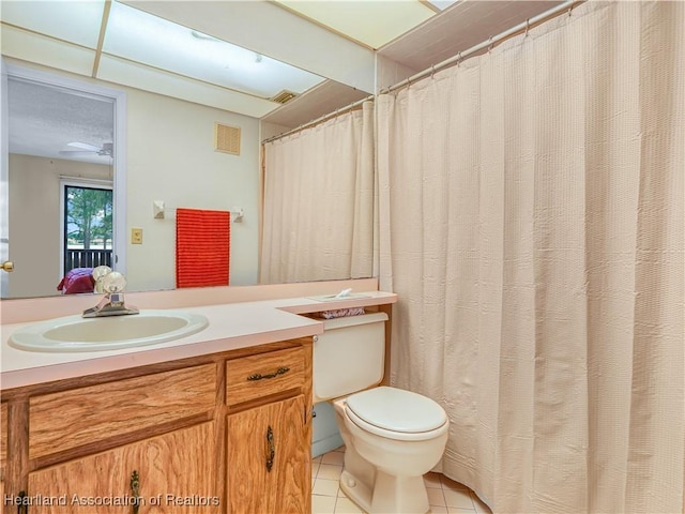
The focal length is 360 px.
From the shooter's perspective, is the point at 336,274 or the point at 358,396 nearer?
the point at 358,396

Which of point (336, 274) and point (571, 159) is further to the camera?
point (336, 274)

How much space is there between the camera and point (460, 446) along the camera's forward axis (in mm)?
1636

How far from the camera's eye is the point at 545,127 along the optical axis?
134 centimetres

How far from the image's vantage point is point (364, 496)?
1.56m

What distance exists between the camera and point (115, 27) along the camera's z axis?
1.35m

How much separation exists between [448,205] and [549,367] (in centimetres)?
79

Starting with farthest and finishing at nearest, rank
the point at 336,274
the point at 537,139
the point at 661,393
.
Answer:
1. the point at 336,274
2. the point at 537,139
3. the point at 661,393

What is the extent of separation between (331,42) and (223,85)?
0.68m

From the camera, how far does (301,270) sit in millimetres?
1844

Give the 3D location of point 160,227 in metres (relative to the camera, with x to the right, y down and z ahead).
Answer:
(-0.73, -0.12, 1.43)

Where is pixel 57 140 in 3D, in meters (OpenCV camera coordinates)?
(-0.95, -0.39, 1.19)

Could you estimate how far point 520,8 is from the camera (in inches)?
64.6

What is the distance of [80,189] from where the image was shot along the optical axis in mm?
1234

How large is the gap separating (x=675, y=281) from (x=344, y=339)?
3.95 feet

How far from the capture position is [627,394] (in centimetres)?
115

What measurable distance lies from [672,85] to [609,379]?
942mm

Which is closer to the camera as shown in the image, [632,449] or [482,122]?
[632,449]

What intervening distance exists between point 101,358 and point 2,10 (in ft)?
3.89

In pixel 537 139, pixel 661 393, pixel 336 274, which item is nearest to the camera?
pixel 661 393

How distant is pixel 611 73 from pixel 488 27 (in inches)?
32.5

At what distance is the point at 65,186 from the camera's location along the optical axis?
120 centimetres

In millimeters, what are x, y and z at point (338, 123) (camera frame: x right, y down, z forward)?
(-21, -759, 2025)
